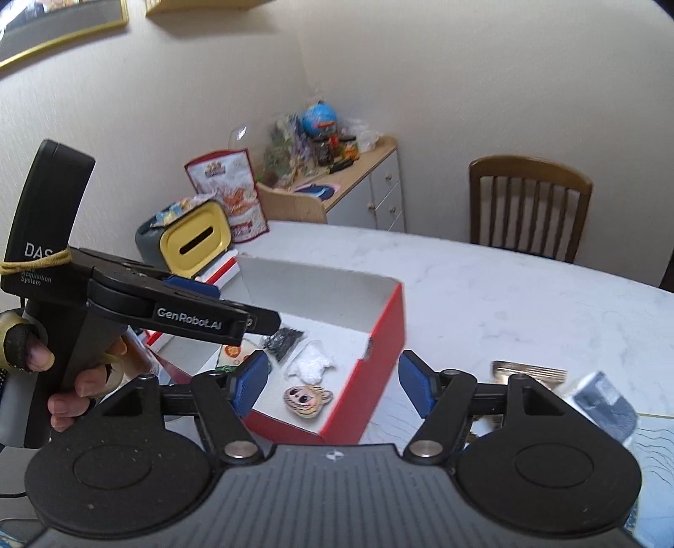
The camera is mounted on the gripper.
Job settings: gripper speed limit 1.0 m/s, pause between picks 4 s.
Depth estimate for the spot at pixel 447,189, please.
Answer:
114.4 centimeters
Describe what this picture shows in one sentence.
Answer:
A black gripper with blue-tipped jaws is in front of a white table holding an open red and white box with small items in it, while a hand holds another black device at the left.
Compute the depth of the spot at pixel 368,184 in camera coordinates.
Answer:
94.6 centimeters
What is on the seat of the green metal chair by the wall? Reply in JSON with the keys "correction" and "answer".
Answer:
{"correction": "The chair by the wall is brown and looks wooden, not green metal.", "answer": "Its seat is hidden behind the table, so nothing on it can be seen."}
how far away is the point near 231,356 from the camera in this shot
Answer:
38.9 centimeters
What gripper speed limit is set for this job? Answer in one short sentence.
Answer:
The gripper speed limit is 1.0 m/s.
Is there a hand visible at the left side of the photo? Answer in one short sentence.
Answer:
Yes, a hand is visible at the left side.
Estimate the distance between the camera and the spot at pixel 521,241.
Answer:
103.1 centimeters
